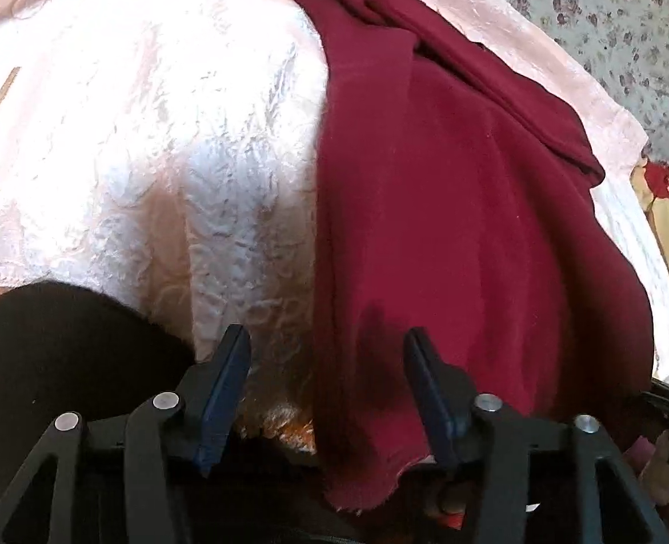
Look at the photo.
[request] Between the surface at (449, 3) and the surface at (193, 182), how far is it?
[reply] 484mm
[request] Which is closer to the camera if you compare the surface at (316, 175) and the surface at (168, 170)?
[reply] the surface at (168, 170)
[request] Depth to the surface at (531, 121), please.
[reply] 283mm
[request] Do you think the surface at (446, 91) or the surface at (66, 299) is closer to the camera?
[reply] the surface at (66, 299)
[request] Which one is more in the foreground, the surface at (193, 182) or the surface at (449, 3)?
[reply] the surface at (193, 182)
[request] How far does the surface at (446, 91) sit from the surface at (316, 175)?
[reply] 137mm
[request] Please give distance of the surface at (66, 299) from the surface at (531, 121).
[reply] 378mm
